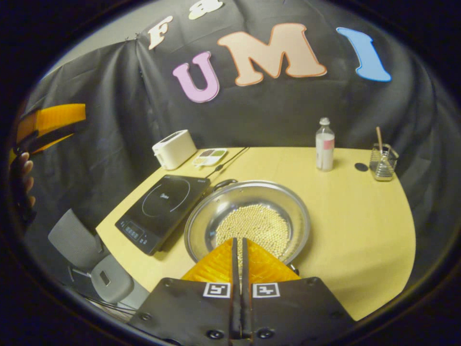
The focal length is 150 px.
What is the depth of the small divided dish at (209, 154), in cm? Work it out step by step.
Real size ≈ 16.4 cm
Opposite edges: (192, 161), (226, 154)
Apparent size = √((226 - 192)² + (161 - 154)²) = 35 px
Distance from the camera = focal length × real size / apparent size = 150 × 16.4 / 35 = 70.3 cm
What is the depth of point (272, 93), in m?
0.537
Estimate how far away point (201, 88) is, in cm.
61.8
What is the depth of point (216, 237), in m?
0.344
